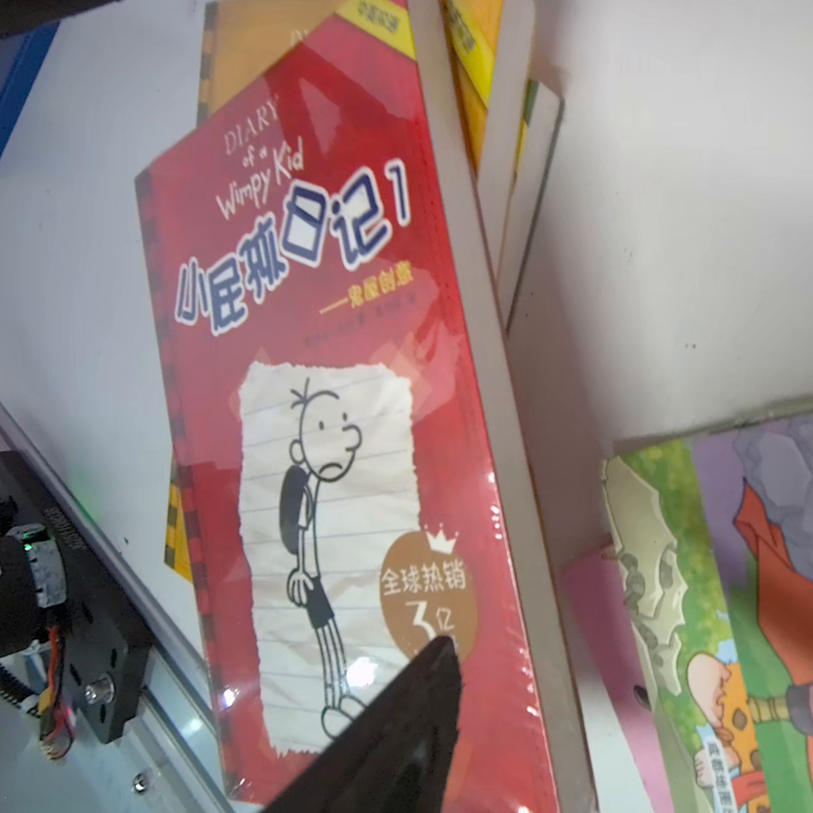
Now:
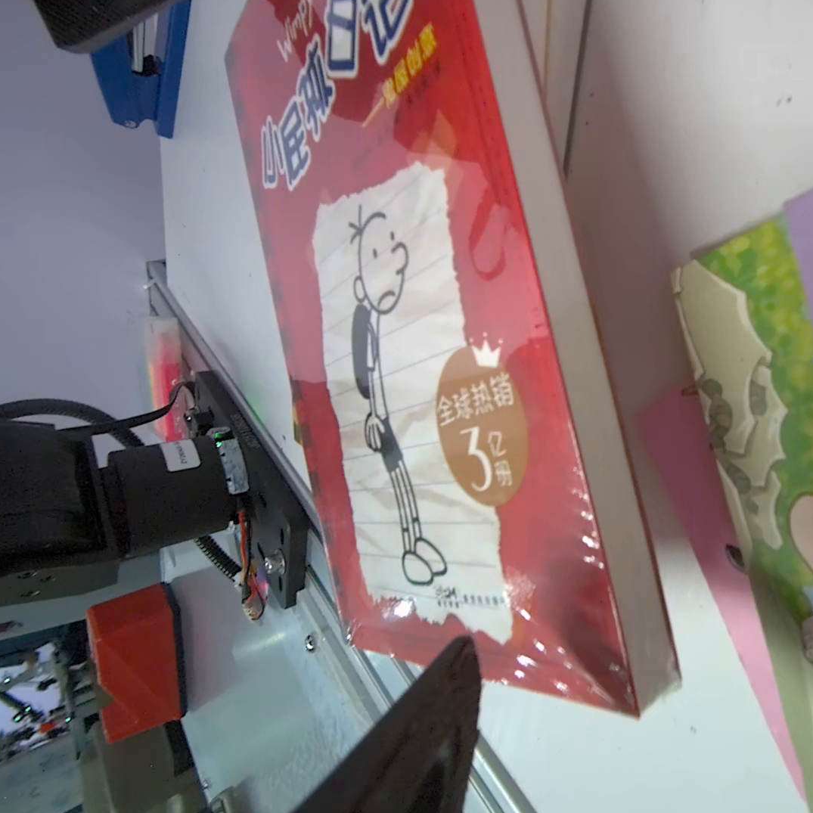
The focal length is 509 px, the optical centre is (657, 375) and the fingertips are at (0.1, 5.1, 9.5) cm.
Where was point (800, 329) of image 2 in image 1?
[699, 527]
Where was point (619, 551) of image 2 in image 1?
[558, 715]
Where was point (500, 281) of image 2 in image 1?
[460, 486]
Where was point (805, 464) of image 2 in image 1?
[700, 630]
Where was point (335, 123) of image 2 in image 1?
[284, 297]
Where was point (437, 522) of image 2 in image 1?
[369, 681]
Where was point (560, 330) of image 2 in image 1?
[514, 535]
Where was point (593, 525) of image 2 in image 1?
[535, 697]
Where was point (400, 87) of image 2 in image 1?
[368, 296]
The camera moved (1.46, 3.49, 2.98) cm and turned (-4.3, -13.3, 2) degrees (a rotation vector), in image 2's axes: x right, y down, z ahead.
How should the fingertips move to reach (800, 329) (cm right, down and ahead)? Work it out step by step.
Match in image 1: (699, 527)
Lens distortion: small, but non-square pixels can throw off triangulation
Depth ≈ 9.7 cm
Right of the camera = (x − centre x) × depth / focal length = (800 − 657) × 9.7 / 509 = 2.7 cm
Down from the camera = (y − centre y) × depth / focal length = (329 − 375) × 9.7 / 509 = -0.9 cm
From the fingertips = (right, down, depth) − fingertips = (2.7, -0.9, 9.7) − (0.1, 5.1, 9.5) = (2.6, -6.0, 0.2) cm
Would the fingertips close on that exact spot? no
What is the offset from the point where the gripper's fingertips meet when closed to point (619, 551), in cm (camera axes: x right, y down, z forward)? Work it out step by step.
Match in image 1: (558, 715)
Lens distortion: small, but non-square pixels can throw off triangulation
Depth ≈ 9.8 cm
Right of the camera ≈ -0.7 cm
Down from the camera ≈ 3.2 cm
From the fingertips = (right, down, depth) − fingertips = (-0.7, 3.2, 9.8) − (0.1, 5.1, 9.5) = (-0.8, -1.9, 0.3) cm
Would the fingertips close on that exact spot? maybe
